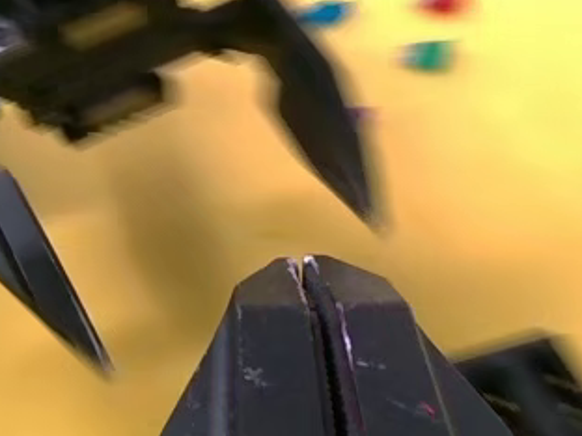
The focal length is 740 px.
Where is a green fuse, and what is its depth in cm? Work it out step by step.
Position in the image: (429, 54)
Edges: (403, 55), (452, 55)
Apparent size = 452 − 403 = 49 px
Physical size ≈ 2.0 cm
Distance from the camera = focal length × physical size ÷ apparent size = 740 × 2.0 ÷ 49 = 30.2 cm
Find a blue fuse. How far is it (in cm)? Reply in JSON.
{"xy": [325, 12], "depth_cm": 34.4}
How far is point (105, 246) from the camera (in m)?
0.242
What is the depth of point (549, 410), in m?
0.166
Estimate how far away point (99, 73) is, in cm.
20.6
